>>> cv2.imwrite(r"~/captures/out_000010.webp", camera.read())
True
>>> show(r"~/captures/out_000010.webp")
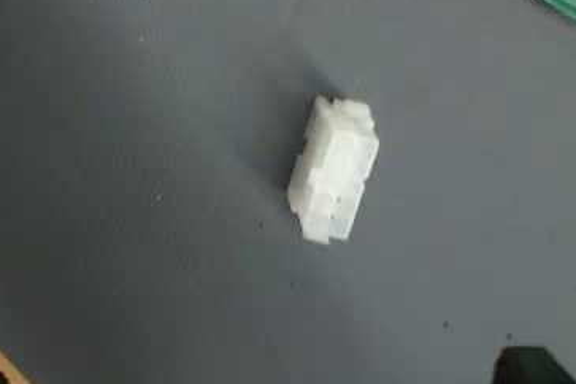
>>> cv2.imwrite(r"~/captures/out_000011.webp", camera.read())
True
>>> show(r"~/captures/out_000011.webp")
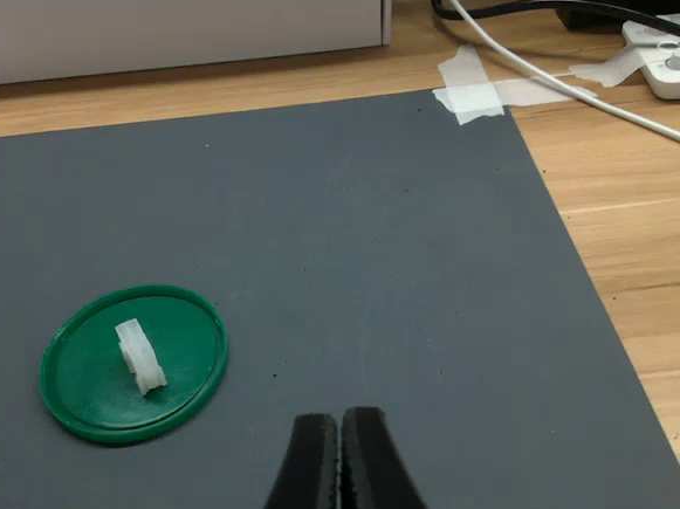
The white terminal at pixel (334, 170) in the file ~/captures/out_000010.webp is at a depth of 0.197 m.
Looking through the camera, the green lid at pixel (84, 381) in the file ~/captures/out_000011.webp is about 0.327 m away.
